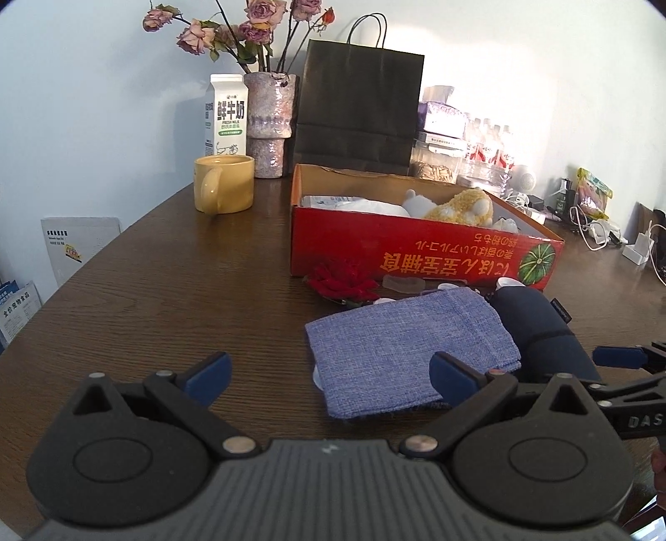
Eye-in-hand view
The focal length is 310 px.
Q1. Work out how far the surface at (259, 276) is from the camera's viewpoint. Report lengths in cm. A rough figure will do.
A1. Roughly 29 cm.

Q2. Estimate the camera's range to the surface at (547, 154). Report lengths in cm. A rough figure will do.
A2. The depth is 71 cm.

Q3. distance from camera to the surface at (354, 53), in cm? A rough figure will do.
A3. I'd estimate 53 cm.

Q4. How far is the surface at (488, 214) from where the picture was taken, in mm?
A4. Close to 342 mm.

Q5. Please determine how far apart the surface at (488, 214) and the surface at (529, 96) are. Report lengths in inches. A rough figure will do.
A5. Estimated: 25 in.

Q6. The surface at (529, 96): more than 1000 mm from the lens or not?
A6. no

